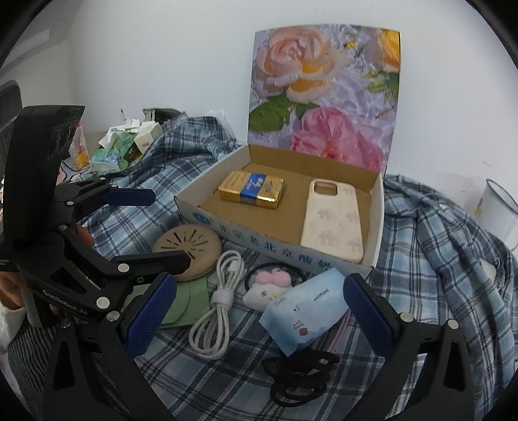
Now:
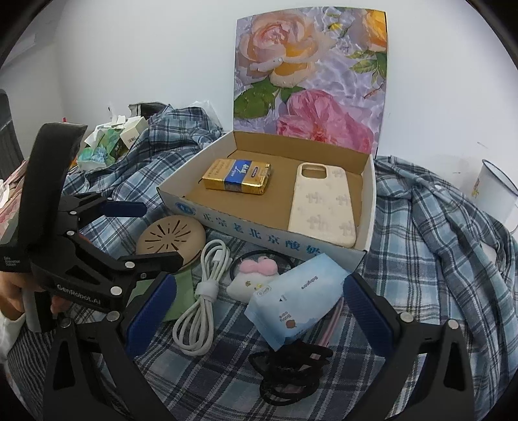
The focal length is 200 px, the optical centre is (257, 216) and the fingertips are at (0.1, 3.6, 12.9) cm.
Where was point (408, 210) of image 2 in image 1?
[413, 228]
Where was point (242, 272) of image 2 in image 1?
[257, 283]
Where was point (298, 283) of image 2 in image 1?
[311, 294]
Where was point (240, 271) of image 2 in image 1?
[256, 281]
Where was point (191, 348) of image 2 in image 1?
[206, 353]
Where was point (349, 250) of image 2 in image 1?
[357, 265]
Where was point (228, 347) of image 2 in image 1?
[241, 352]
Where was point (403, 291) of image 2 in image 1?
[405, 305]
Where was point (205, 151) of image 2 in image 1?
[221, 162]
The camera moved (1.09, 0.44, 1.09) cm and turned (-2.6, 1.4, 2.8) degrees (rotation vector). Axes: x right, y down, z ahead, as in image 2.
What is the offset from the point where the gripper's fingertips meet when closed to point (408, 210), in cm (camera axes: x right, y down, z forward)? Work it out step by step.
Match in image 1: (413, 228)
Lens distortion: too large to triangulate
Depth by eye ≈ 19.2 cm
Right of the camera ≈ 18.4 cm
Down from the camera ≈ -0.7 cm
From the fingertips = (right, down, depth) − fingertips = (18.4, -0.7, 19.2) − (0.1, 3.6, 12.9) = (18.3, -4.3, 6.3) cm
Between the fingers? no
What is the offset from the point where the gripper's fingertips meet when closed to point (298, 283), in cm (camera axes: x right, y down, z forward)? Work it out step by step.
Match in image 1: (311, 294)
Lens distortion: too large to triangulate
Depth by eye ≈ 12.7 cm
Right of the camera ≈ 2.8 cm
Down from the camera ≈ 4.5 cm
From the fingertips = (right, down, depth) − fingertips = (2.8, 4.5, 12.7) − (0.1, 3.6, 12.9) = (2.7, 0.9, -0.2) cm
Between the fingers? maybe
